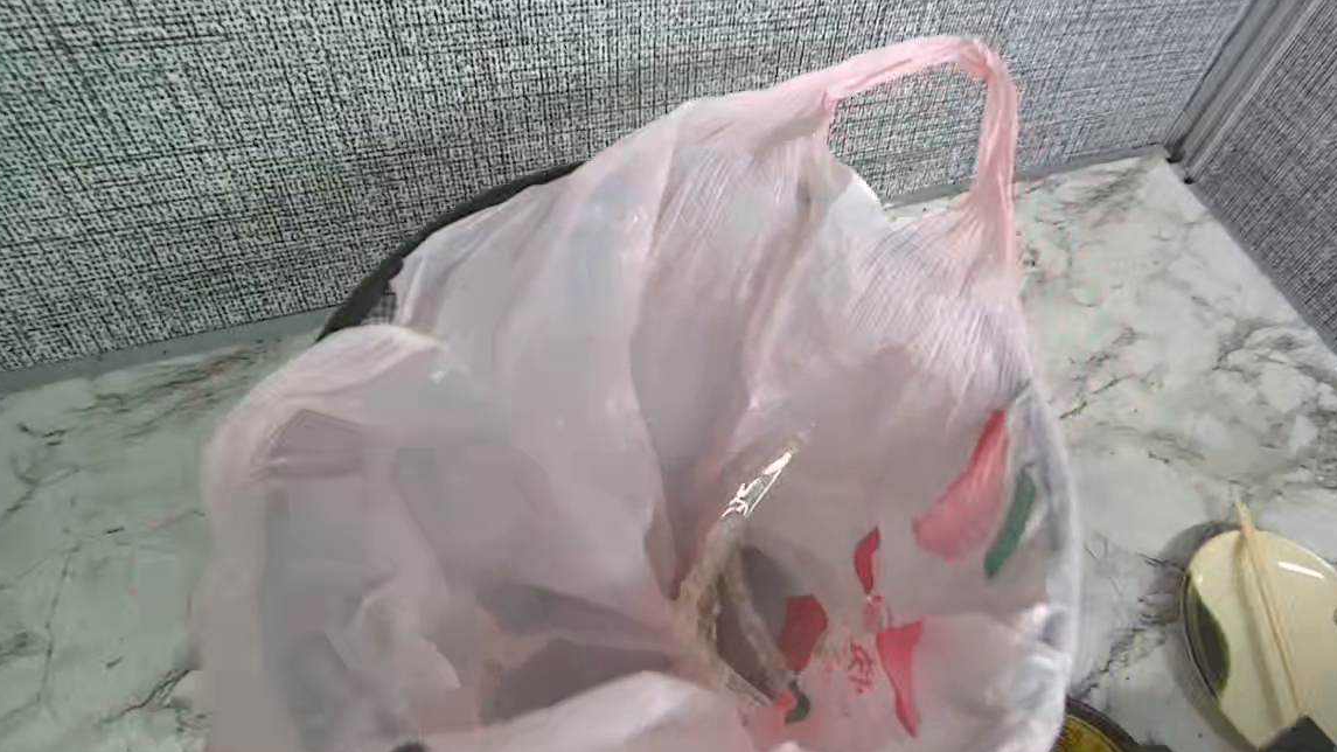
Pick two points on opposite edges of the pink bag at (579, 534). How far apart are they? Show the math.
Actual size ≈ 22.5 cm
Edges: (212, 540), (1077, 527)
Size in pixels = √((1077 − 212)² + (540 − 527)²) = 865 px
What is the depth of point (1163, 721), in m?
0.48
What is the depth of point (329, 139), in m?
0.49
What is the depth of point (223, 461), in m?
0.20
